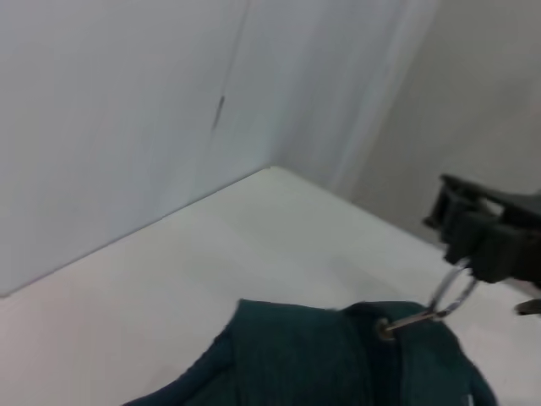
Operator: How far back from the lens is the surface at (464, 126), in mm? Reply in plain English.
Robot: Measured from the camera, the surface at (464, 126) is 1586 mm away.
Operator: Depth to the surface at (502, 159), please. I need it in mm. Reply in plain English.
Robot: The surface at (502, 159) is at a depth of 1577 mm.
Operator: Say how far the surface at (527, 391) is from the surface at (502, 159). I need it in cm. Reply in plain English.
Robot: Measured in 3D, the distance from the surface at (527, 391) to the surface at (502, 159) is 116.4 cm.
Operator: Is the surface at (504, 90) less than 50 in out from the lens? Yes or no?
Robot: No.
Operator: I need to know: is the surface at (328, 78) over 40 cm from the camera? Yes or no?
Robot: Yes.
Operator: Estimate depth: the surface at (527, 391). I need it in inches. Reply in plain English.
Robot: From where the picture was taken, the surface at (527, 391) is about 21.8 in away.
